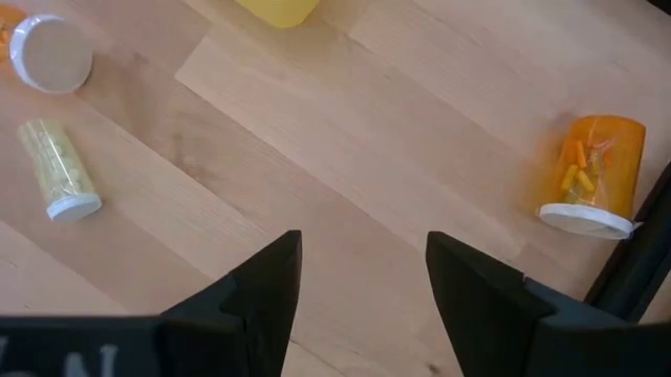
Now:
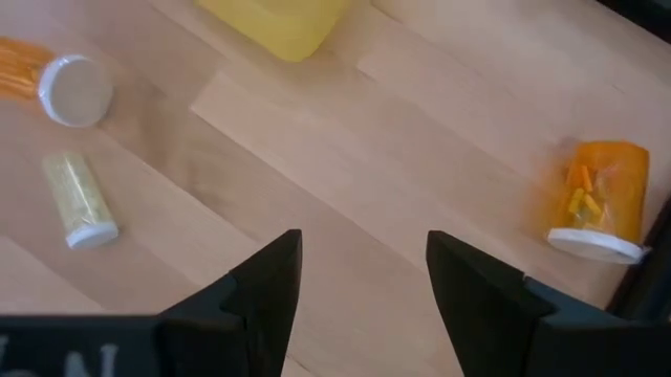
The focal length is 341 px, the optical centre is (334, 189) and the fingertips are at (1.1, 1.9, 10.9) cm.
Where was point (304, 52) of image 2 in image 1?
[296, 18]
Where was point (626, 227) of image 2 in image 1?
[618, 203]
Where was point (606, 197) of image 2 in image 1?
[600, 173]
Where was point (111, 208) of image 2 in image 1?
[94, 179]
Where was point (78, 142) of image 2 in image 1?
[57, 111]
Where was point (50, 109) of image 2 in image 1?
[23, 72]
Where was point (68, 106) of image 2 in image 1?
[44, 70]
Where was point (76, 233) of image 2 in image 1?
[56, 203]
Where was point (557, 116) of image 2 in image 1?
[556, 92]
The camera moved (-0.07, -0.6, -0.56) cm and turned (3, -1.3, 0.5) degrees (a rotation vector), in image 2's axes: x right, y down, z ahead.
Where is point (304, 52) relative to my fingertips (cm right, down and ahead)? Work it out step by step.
Same point in image 1: (296, 18)
Lens distortion: small, but the point shifts too little to triangulate reliably
Estimated depth ≈ 24.2 cm
Right of the camera = (x - centre x) * depth / focal length = (304 - 334) * 24.2 / 341 = -2.1 cm
Down from the camera = (y - centre y) * depth / focal length = (52 - 189) * 24.2 / 341 = -9.7 cm
Offset = (right, down, depth) - fingertips = (-2.1, -9.7, 24.2) - (1.1, 1.9, 10.9) = (-3.2, -11.6, 13.3) cm
If I closed now, would that point be between the fingertips? no
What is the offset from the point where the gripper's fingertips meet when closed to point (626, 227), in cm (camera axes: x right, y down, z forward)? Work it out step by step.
Same point in image 1: (618, 203)
Lens distortion: small
With the camera's turn undone = (618, 203) rotated by (-3, 1.3, -0.5) degrees = (633, 219)
Disparity in y = 219 - 227 = -8 px, too small to triangulate
Estimated depth ≈ 20.1 cm
Right of the camera ≈ 17.5 cm
Down from the camera ≈ 2.3 cm
Offset = (right, down, depth) - fingertips = (17.5, 2.3, 20.1) - (1.1, 1.9, 10.9) = (16.4, 0.4, 9.2) cm
If I closed now, would that point be between the fingertips? no
